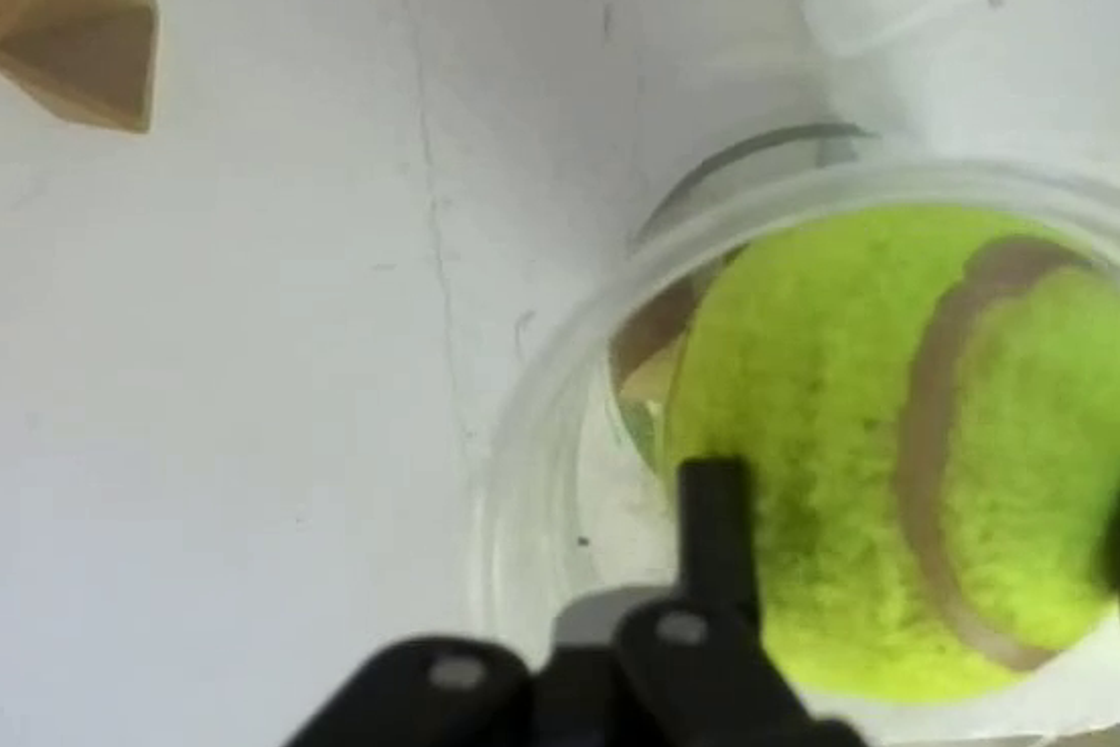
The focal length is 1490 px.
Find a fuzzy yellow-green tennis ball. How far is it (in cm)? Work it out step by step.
Location: (918, 358)
Edge pixels: (807, 223), (1052, 656)
Size in pixels = √((1052 − 807)² + (656 − 223)²) = 498 px
Actual size ≈ 5.8 cm
Distance from the camera = focal length × actual size ÷ size in pixels = 1490 × 5.8 ÷ 498 = 17.4 cm
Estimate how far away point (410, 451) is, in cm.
27.4
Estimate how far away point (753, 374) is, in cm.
17.2
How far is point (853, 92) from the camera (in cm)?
25.0
